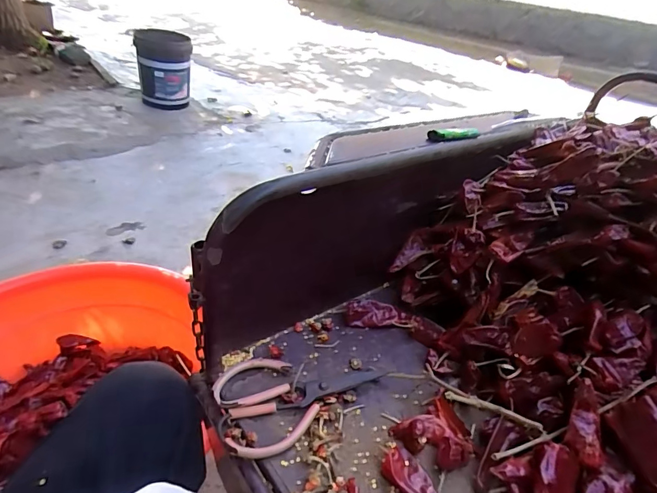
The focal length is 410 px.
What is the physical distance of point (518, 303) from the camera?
19.61 inches

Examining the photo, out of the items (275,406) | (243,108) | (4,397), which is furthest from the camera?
(243,108)

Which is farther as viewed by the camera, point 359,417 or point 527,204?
point 527,204

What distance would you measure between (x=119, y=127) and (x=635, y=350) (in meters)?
2.194

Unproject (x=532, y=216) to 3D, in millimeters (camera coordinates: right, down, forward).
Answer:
(254, -37, 508)

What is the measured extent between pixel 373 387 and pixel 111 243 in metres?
1.167

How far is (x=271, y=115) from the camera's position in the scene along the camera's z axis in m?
2.578

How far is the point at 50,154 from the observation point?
5.477 feet

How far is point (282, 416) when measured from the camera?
42.9 centimetres

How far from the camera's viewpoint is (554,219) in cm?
50.0

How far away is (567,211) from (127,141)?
199.9cm

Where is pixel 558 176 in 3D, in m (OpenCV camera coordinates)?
(0.267, -0.082, 0.475)

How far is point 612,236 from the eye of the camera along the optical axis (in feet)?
1.414

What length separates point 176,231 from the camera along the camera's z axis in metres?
1.423

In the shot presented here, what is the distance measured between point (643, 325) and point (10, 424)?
98.6 cm

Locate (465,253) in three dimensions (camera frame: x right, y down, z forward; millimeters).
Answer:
(180, 9, 537)

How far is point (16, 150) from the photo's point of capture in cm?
162.4

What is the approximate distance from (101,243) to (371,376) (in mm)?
1190

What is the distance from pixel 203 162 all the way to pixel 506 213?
1617 mm

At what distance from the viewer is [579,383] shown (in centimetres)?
39.6

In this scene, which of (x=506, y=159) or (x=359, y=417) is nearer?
(x=359, y=417)

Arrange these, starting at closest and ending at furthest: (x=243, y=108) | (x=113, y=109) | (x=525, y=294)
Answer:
(x=525, y=294)
(x=113, y=109)
(x=243, y=108)

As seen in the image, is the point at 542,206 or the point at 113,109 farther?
the point at 113,109
